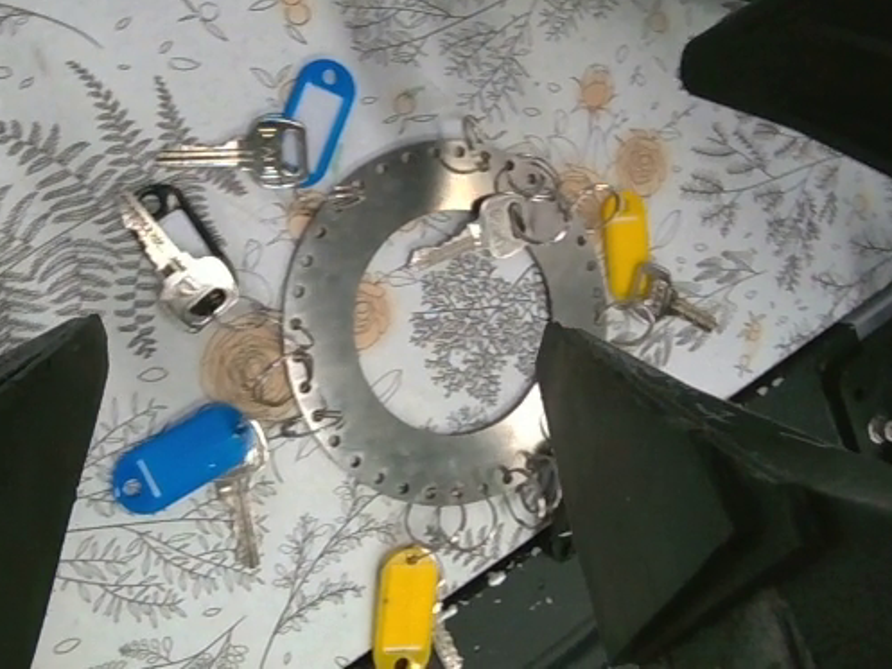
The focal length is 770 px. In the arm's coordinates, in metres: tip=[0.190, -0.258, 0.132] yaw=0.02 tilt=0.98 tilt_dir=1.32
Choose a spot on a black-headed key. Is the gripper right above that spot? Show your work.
Black-headed key: pixel (169, 255)
Where the gripper would land: (195, 320)
Offset right in the image ≈ -0.010 m
Offset up in the image ≈ 0.021 m
Image right, in the arm's axes = (cos(yaw), sin(yaw)) = (cos(0.02), sin(0.02)) = (1.000, 0.020)
Image up, in the arm's axes = (-sin(yaw), cos(yaw)) = (-0.020, 1.000)
Move = offset right · image right + offset up · image up = -0.010 · (1.000, 0.020) + 0.021 · (-0.020, 1.000) = (-0.010, 0.021) m
Target = tip + move = (0.190, -0.258) + (-0.010, 0.021) = (0.180, -0.237) m
Length of the move = √((-0.010)² + 0.021²) = 0.023 m
Lined up (within 0.02 m)? 0.023 ≥ 0.02, so no
